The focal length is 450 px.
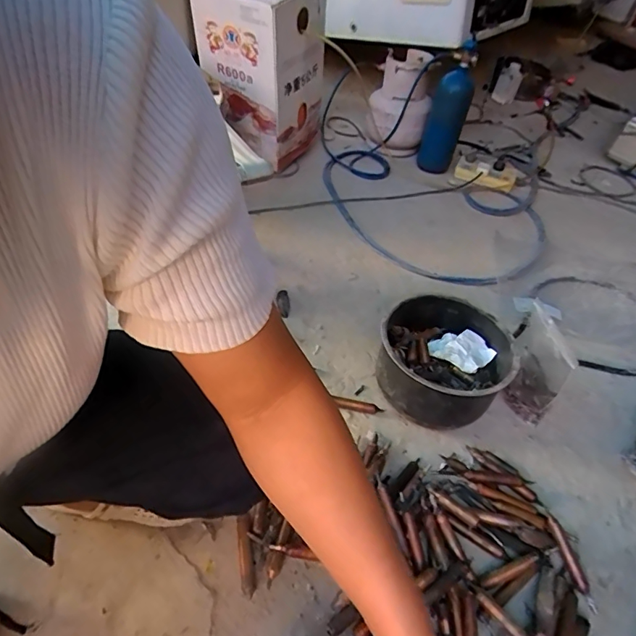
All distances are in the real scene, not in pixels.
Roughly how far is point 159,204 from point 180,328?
87mm

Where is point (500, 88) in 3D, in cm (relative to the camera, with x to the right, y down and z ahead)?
(69.8, -88.2, 174.2)

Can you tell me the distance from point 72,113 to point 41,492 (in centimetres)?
36.6

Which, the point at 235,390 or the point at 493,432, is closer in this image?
the point at 235,390

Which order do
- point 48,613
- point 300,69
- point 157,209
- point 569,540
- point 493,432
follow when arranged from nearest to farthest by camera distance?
point 157,209, point 48,613, point 569,540, point 493,432, point 300,69

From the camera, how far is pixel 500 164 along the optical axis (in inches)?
56.07

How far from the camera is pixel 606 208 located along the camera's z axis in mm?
1461

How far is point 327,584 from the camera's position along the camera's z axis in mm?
632

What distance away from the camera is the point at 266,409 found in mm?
332

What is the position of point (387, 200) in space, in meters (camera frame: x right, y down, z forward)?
(0.204, -0.343, 1.325)

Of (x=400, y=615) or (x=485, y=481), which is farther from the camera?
(x=485, y=481)

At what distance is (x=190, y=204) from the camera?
0.684 feet

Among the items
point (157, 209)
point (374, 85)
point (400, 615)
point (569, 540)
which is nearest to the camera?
point (157, 209)

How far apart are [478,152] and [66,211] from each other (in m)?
1.580

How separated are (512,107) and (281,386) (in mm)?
1984

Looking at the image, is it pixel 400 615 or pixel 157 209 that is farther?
pixel 400 615

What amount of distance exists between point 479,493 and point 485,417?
158mm

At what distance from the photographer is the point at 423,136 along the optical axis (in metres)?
1.418

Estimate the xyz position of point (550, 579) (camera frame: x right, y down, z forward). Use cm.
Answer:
(33.2, 37.3, 64.8)

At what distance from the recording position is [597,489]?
0.768 m

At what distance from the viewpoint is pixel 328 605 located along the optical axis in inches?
24.21

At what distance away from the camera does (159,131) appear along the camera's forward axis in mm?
183

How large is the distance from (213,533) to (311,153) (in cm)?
110.5
